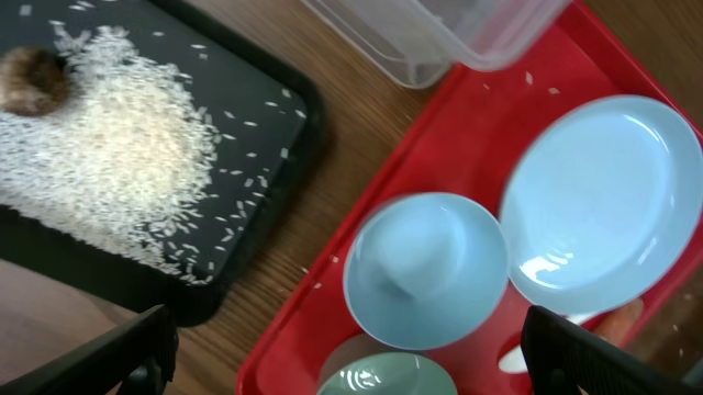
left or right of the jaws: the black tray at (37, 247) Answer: left
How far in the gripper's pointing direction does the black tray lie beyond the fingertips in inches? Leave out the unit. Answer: 4.9
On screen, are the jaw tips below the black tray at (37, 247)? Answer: yes
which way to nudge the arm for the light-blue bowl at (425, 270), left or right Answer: right
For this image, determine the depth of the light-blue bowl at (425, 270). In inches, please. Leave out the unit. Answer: 11.7
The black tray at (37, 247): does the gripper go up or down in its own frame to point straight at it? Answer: down
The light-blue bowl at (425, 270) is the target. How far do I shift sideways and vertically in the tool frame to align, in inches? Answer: right by 2.4 and down by 4.4
